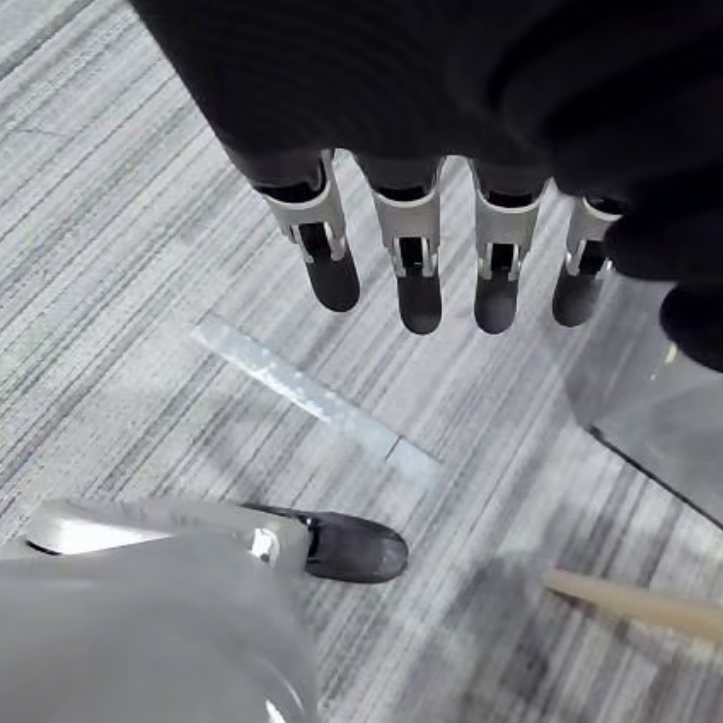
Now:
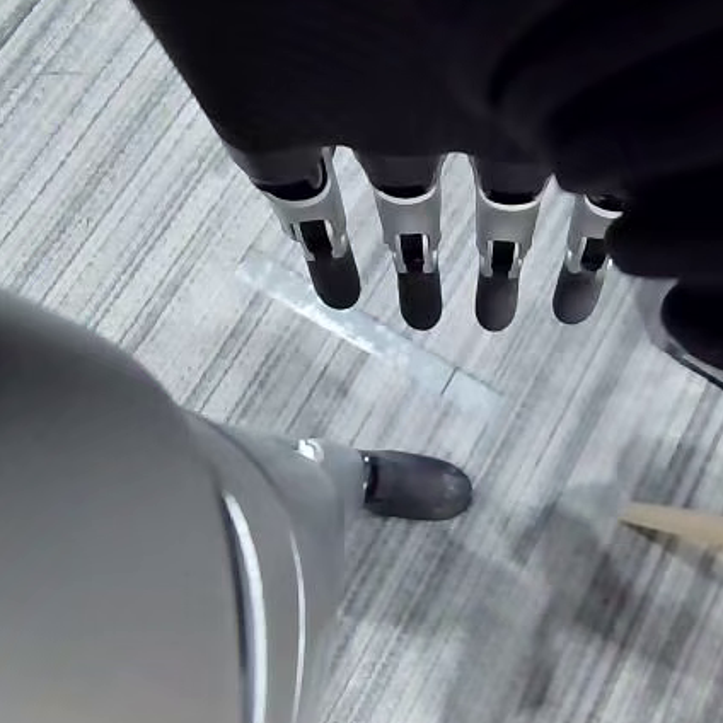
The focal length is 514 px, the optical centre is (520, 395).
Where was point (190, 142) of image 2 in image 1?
[159, 209]
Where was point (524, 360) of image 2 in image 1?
[464, 433]
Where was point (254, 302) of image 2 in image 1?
[208, 363]
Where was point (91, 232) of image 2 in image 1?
[46, 285]
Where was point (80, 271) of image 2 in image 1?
[31, 321]
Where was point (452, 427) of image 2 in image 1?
[393, 492]
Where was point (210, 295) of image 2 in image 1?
[163, 354]
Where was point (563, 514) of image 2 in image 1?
[493, 579]
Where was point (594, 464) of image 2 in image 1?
[523, 533]
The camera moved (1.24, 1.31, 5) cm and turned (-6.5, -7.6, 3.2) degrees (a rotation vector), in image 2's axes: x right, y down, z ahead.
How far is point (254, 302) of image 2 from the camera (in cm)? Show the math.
In image 1: (208, 363)
Lens distortion: small
Without the rotation = (208, 363) rotated by (6.5, 7.6, -3.2) degrees = (289, 323)
Disparity in x = 289 − 254 = 35 px
Pixels from centre = 289 − 520 = -231 px
Depth = (focal length × move right − pixels from centre × move ahead) ÷ disparity = (514 × 1.24 − (-231) × 5) ÷ 35 = (637.36 − (-1155)) ÷ 35 = 1792.36 ÷ 35 = 51.2 cm
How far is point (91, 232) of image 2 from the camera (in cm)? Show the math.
In image 1: (46, 285)
Lens distortion: small
Without the rotation = (46, 285) rotated by (6.5, 7.6, -3.2) degrees = (143, 260)
Disparity in x = 143 − 91 = 52 px
Pixels from centre = 143 − 520 = -377 px
Depth = (focal length × move right − pixels from centre × move ahead) ÷ disparity = (514 × 1.24 − (-377) × 5) ÷ 52 = (637.36 − (-1885)) ÷ 52 = 2522.36 ÷ 52 = 48.5 cm
